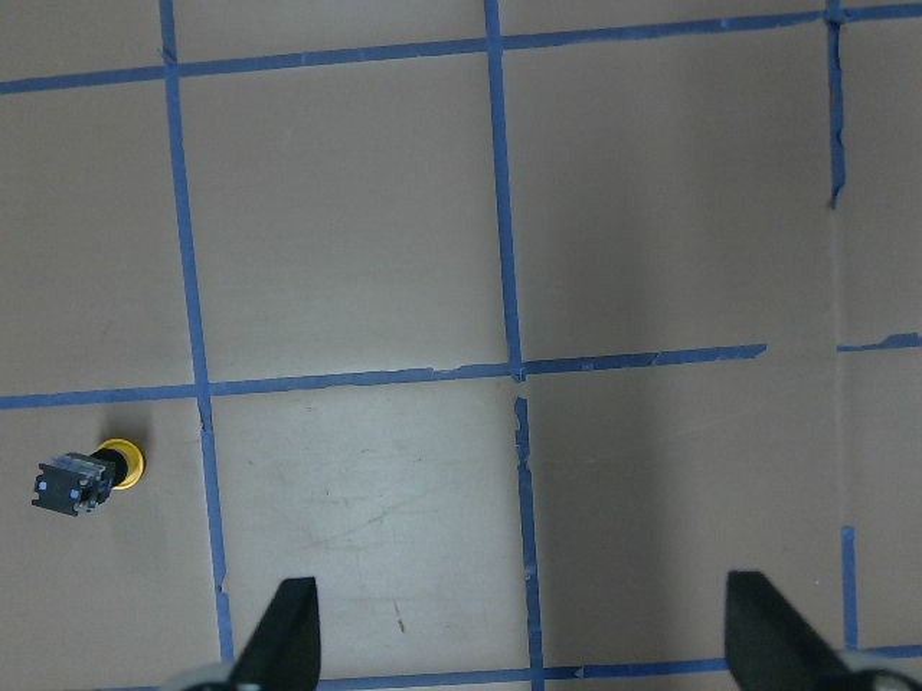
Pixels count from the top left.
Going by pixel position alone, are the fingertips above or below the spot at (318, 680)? above
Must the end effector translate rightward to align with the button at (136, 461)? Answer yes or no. no
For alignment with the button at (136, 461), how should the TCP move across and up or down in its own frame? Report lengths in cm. left: 26.7 centimeters; down: 6.9 centimeters
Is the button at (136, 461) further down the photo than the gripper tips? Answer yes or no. no
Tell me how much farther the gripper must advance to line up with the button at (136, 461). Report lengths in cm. approximately 34.3 centimeters
